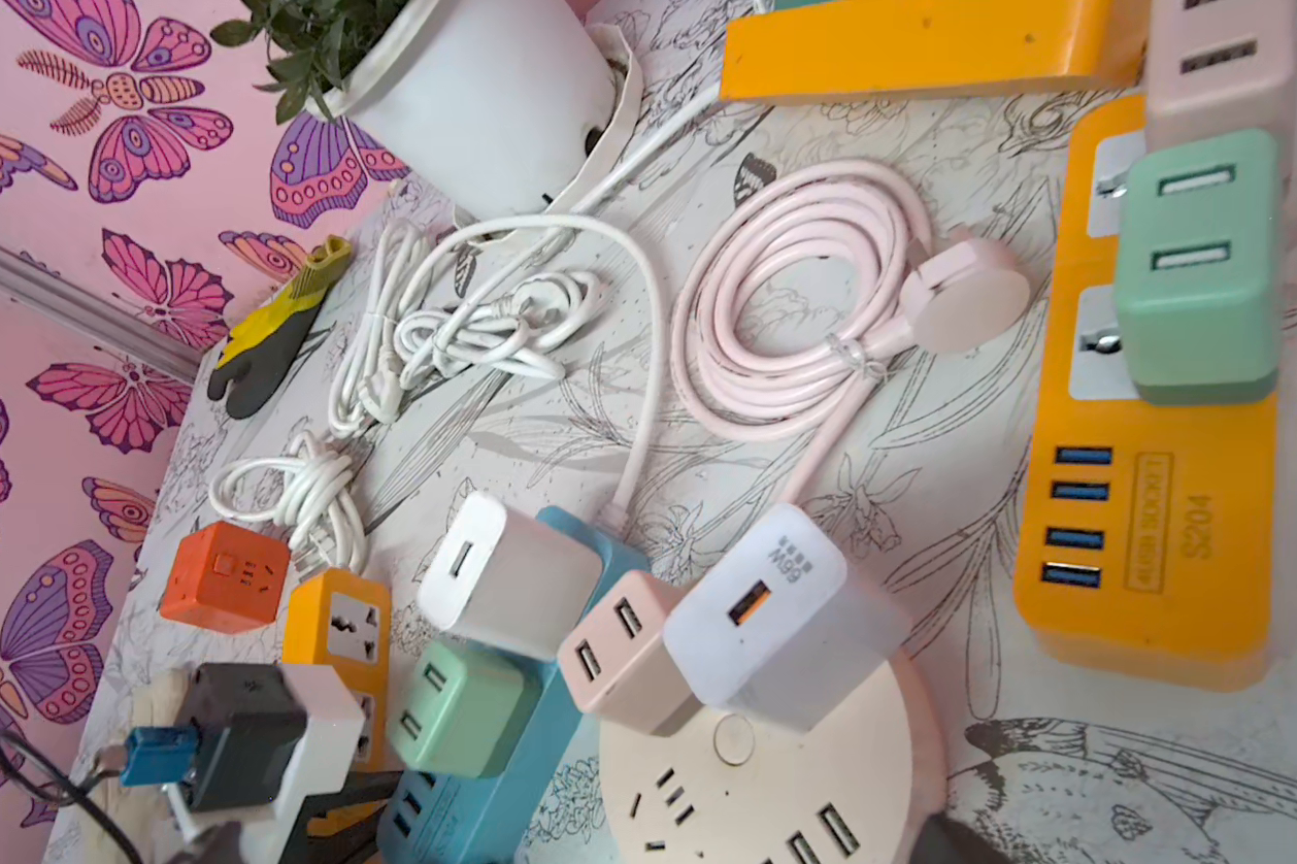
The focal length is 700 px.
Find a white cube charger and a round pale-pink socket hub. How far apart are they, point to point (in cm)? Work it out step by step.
White cube charger: pixel (506, 571), depth: about 24.2 cm
Round pale-pink socket hub: pixel (762, 828), depth: about 20.6 cm
Gap across the image: about 10.3 cm
Depth gap = 24.2 - 20.6 = 3.6 cm
Distance = sqrt(gap across the image^2 + depth gap^2) = sqrt(10.3^2 + 3.6^2) = 10.9 cm
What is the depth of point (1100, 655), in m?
0.180
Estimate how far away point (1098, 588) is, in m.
0.174
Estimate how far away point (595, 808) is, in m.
0.279
